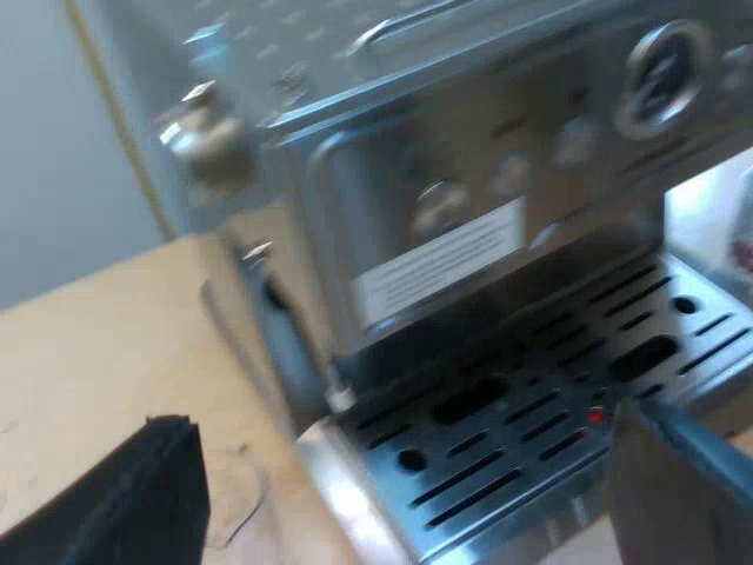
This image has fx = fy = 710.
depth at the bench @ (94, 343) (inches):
23.8
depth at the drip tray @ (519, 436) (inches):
16.8
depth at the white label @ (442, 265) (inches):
10.2
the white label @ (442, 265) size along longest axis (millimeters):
73
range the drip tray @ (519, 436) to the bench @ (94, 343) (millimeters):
372
